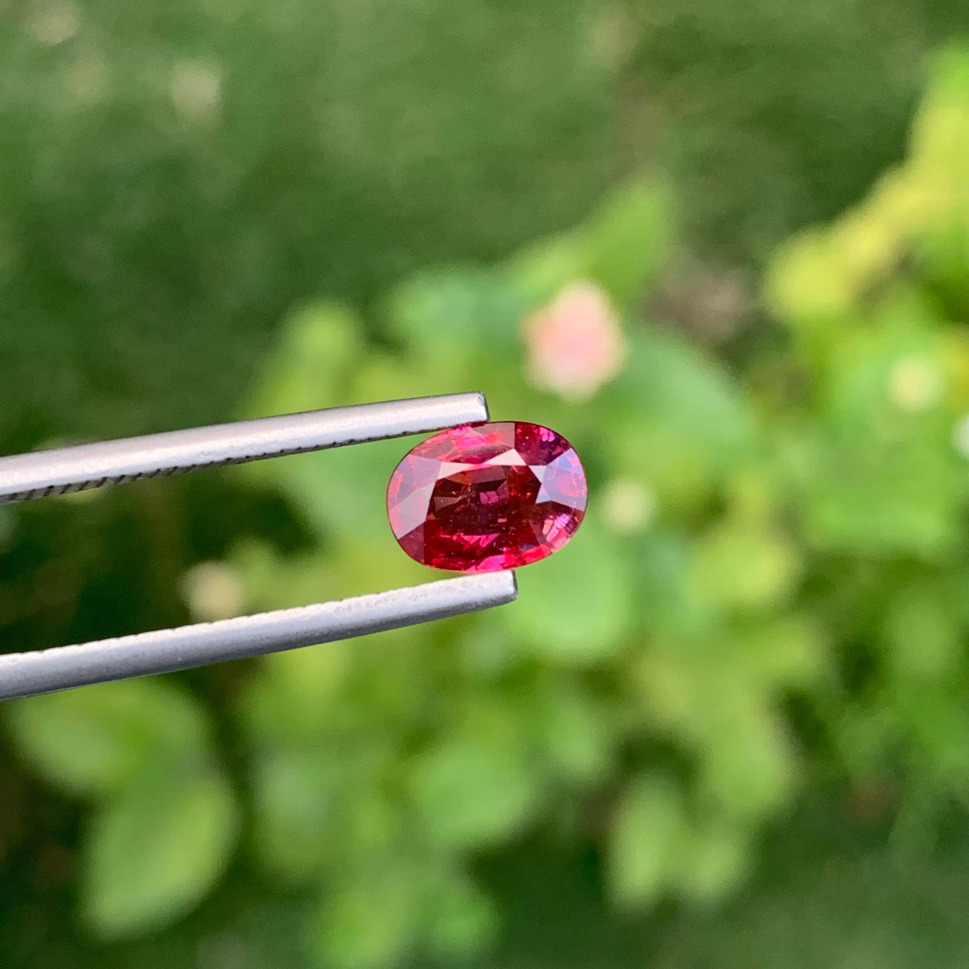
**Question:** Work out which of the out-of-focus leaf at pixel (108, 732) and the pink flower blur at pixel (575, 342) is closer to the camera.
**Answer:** It looks like the pink flower blur is nearer.

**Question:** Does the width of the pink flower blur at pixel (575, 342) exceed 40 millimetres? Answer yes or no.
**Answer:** no

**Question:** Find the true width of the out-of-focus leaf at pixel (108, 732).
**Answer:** I'd estimate 1.8 centimetres.

